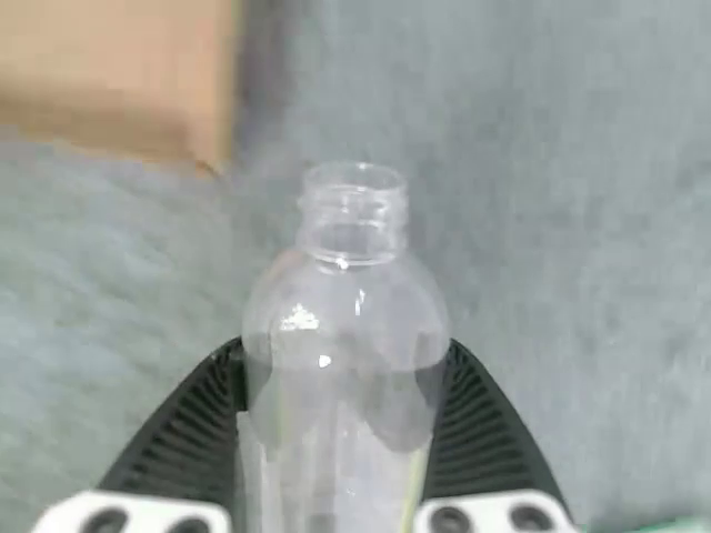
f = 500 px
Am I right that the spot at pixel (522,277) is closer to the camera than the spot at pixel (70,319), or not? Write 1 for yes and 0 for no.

0

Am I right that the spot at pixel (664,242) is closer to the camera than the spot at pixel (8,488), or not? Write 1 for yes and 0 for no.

0

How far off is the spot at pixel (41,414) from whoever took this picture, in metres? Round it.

0.22

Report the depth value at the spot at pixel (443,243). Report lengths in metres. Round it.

0.25

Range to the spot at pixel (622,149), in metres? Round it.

0.26

